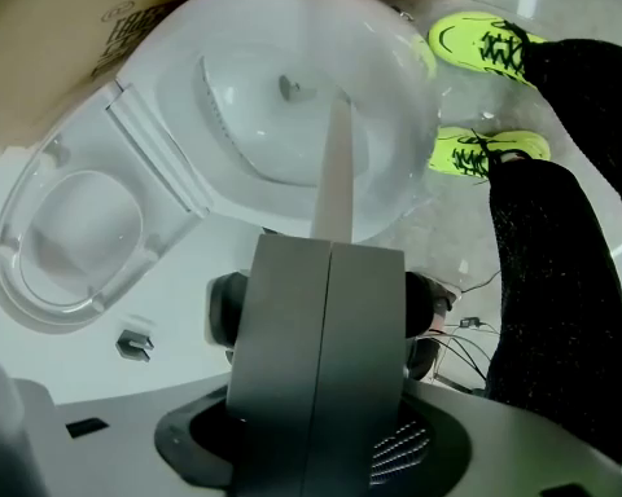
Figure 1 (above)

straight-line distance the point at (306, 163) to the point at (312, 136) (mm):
63
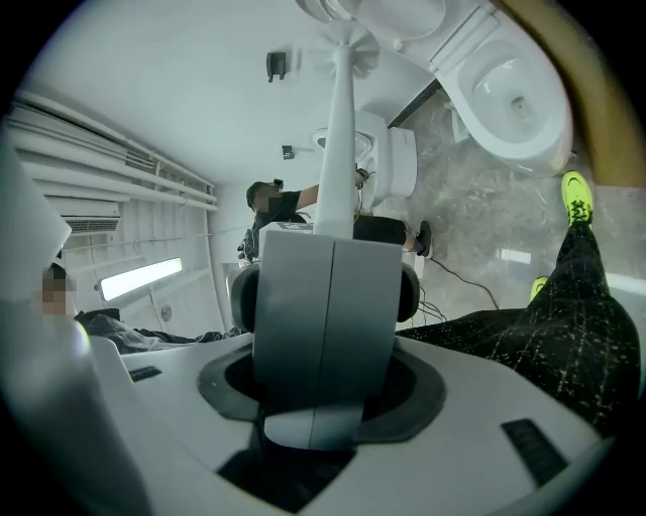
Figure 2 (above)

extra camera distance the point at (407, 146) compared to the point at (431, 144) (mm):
140
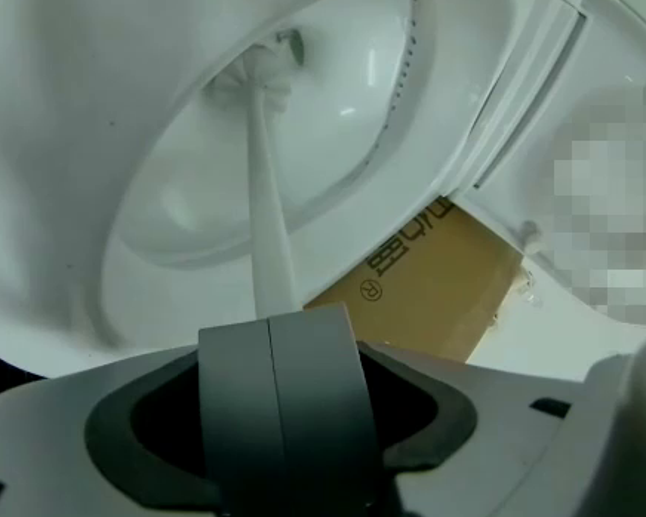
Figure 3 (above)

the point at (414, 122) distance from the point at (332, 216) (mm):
184
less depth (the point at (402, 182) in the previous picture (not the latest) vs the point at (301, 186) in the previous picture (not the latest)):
point at (402, 182) in the previous picture (not the latest)
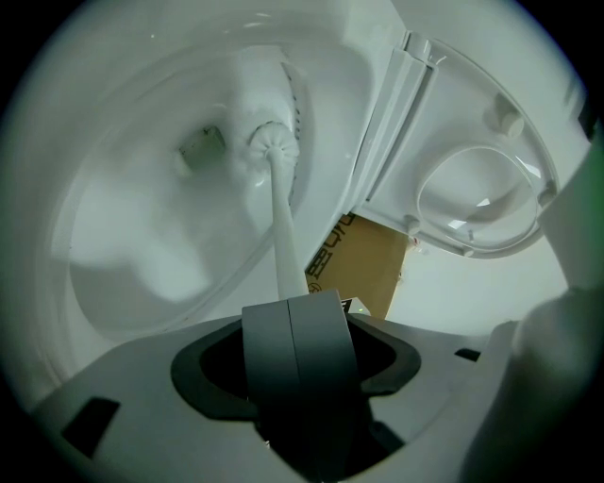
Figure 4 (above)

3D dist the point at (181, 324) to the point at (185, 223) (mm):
179
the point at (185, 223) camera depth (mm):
221
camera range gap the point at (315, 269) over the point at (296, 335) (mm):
271
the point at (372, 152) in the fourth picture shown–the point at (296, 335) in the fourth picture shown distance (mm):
263
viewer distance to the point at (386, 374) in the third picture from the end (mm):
69
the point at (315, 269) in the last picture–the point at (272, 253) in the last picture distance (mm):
126
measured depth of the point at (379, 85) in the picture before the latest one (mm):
273
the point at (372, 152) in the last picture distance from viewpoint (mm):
195
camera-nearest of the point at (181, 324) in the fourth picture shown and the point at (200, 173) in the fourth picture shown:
point at (181, 324) in the fourth picture shown
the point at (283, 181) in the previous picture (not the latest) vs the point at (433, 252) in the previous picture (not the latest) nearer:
point at (283, 181) in the previous picture (not the latest)
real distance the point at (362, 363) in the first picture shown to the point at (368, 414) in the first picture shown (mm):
21
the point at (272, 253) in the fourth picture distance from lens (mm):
270
